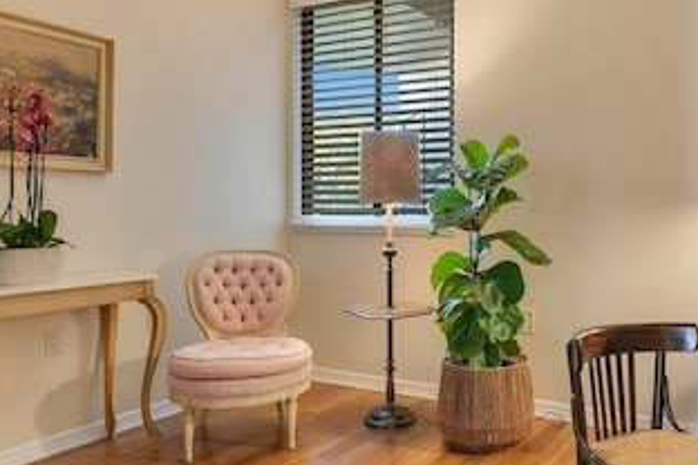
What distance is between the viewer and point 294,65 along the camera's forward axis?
424cm

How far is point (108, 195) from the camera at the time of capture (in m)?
3.39

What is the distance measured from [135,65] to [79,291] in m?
1.27

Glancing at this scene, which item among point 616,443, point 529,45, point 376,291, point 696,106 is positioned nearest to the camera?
point 616,443

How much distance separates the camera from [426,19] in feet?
12.0

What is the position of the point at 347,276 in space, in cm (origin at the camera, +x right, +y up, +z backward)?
(4, -27, -395)

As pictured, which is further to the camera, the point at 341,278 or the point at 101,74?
the point at 341,278

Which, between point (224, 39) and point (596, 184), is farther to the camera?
point (224, 39)

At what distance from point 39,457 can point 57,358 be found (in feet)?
1.42

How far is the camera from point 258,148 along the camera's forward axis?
4.10 meters

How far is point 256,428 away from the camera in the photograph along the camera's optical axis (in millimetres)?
3338

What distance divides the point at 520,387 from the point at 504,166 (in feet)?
3.38

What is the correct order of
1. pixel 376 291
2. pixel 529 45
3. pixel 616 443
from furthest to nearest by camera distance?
pixel 376 291 > pixel 529 45 > pixel 616 443

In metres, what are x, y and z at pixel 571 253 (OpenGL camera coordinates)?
(1.18, -0.11, -3.05)

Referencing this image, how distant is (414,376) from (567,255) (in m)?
1.21

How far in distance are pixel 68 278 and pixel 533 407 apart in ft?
7.27

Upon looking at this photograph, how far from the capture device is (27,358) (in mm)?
3142

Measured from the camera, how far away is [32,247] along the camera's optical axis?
9.36 feet

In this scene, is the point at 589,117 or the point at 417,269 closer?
the point at 589,117

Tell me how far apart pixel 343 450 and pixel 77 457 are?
1191 mm

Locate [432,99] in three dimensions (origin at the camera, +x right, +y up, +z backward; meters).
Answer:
(0.53, 0.80, -3.64)

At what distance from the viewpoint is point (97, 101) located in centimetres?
332

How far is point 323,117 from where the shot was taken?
164 inches
